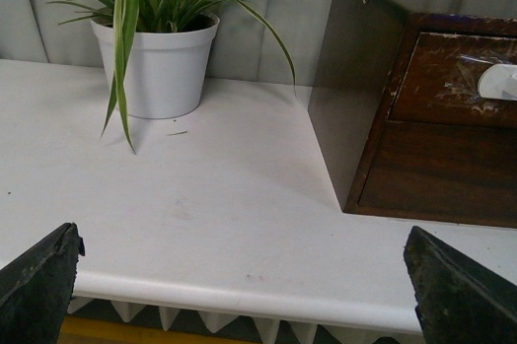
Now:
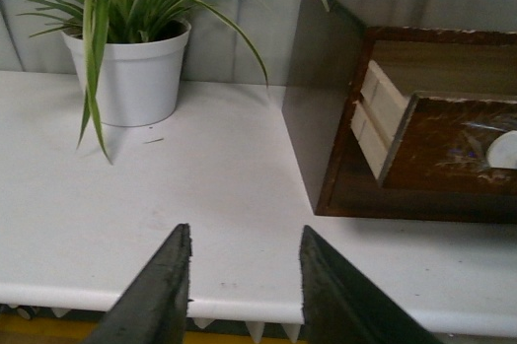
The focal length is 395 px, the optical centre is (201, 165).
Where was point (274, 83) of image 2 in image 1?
[300, 83]
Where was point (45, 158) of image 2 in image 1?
[69, 145]
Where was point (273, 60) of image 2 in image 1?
[300, 59]
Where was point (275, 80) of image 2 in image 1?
[302, 80]
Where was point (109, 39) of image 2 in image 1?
[137, 29]
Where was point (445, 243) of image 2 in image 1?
[481, 248]
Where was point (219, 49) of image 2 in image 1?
[245, 46]
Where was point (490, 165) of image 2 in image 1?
out of view
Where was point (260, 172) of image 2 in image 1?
[286, 169]
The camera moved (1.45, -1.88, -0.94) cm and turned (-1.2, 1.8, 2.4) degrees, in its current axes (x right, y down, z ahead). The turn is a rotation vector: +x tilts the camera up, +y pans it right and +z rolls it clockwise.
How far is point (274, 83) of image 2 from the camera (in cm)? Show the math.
Match in image 1: (300, 83)
Lens distortion: small
With the camera's turn undone = (300, 83) rotated by (1.2, -1.8, -2.4) degrees = (284, 71)
Disparity in y = 71 − 83 = -12 px
Pixels from centre = 71 − 165 = -94 px
Depth = (focal length × move down − pixels from centre × move ahead) / disparity = (395 × (-1.88) − (-94) × (-0.94)) / (-12) = (-742.6 − 88.36) / (-12) = -830.96 / (-12) = 69.2 cm
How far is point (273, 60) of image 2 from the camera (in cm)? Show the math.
Match in image 1: (300, 59)
Lens distortion: small
With the camera's turn undone = (300, 59) rotated by (1.2, -1.8, -2.4) degrees = (283, 47)
Disparity in y = 47 − 60 = -13 px
Pixels from centre = 47 − 165 = -118 px
Depth = (focal length × move down − pixels from centre × move ahead) / disparity = (395 × (-1.88) − (-118) × (-0.94)) / (-13) = (-742.6 − 110.92) / (-13) = -853.52 / (-13) = 65.7 cm
